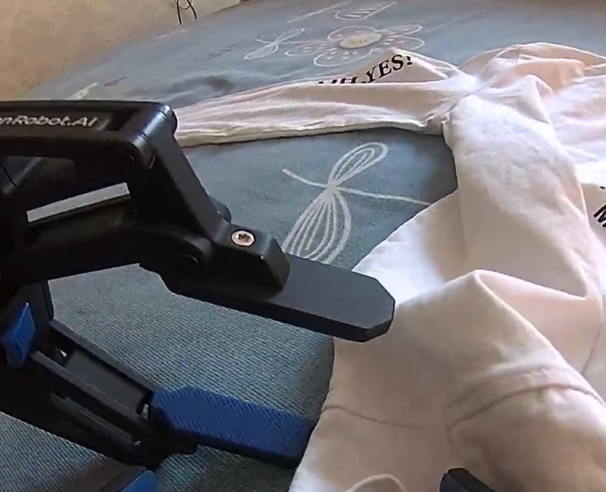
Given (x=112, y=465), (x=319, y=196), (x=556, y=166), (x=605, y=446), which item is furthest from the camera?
(x=319, y=196)

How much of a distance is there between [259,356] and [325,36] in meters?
0.57

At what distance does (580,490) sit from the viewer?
101mm

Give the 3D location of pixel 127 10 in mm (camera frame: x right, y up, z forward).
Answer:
(-558, 789, 1688)

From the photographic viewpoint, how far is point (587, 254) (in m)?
0.19

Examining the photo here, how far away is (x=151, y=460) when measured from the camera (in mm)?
185

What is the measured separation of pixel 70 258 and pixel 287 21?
0.80 meters

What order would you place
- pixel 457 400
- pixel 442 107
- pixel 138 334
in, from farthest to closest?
pixel 442 107, pixel 138 334, pixel 457 400

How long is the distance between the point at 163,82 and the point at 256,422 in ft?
1.97

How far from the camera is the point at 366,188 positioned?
321 millimetres

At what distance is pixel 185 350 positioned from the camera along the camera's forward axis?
0.803 feet

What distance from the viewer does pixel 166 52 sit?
0.91m

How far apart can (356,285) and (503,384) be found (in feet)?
0.15

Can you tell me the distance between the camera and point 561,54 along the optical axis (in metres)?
0.44

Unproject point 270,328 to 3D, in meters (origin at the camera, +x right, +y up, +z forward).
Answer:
(-0.014, -0.036, 0.244)

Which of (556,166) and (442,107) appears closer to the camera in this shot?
(556,166)

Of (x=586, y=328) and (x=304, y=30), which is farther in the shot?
(x=304, y=30)

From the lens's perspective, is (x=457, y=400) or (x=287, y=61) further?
(x=287, y=61)

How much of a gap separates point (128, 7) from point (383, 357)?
72.52 inches

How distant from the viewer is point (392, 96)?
0.42 metres

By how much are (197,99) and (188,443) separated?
0.45 metres

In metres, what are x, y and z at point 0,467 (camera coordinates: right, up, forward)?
(-0.133, -0.091, 0.208)

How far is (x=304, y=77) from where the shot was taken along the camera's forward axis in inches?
21.69
